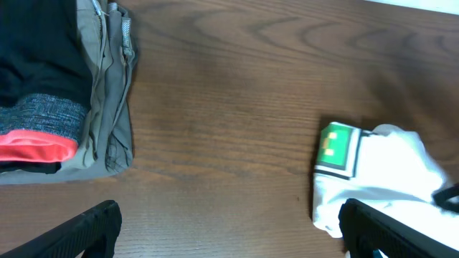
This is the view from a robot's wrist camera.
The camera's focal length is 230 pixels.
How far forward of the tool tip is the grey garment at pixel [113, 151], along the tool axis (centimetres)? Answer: Still 18.0cm.
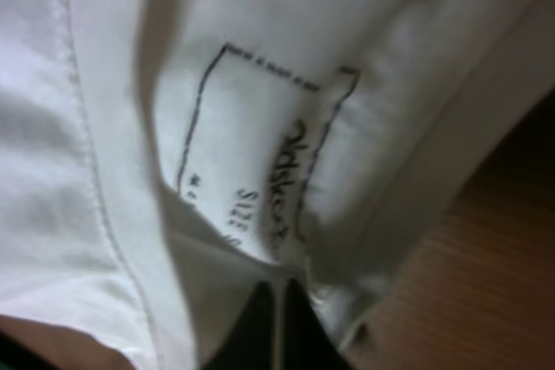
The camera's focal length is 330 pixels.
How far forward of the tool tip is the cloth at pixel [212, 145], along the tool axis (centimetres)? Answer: Still 2.5cm.
